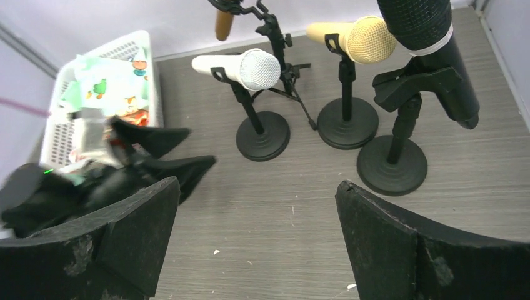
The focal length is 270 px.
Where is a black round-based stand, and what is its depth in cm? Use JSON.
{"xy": [345, 134], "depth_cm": 48.8}
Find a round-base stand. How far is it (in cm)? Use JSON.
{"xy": [260, 147], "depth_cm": 52.5}
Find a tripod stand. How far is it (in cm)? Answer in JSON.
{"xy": [269, 30], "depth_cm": 41.1}
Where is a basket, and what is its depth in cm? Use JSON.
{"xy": [122, 48], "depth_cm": 68.5}
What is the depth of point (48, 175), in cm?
30.0
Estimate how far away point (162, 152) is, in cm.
45.2
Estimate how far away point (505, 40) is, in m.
0.51
